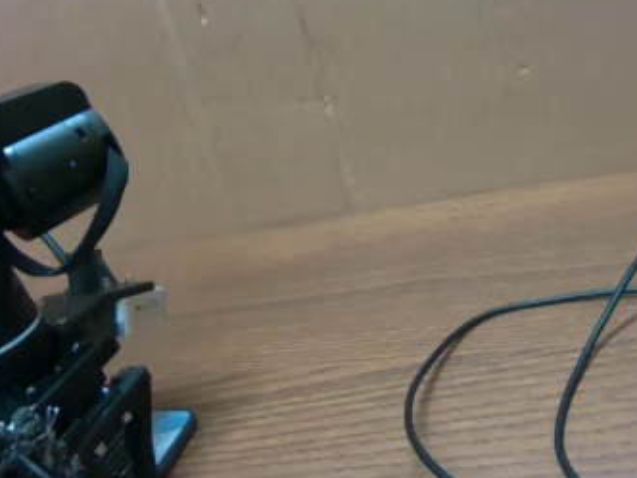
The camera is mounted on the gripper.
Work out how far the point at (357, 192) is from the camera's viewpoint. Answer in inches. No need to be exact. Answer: 26 inches
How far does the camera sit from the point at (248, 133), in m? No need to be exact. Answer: 0.66 meters
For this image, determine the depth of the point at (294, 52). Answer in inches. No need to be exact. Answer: 24 inches
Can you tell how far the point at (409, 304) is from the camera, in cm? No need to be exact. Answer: 47 centimeters
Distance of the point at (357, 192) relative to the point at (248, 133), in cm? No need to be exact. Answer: 13 centimeters
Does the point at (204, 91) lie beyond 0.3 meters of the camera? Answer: yes
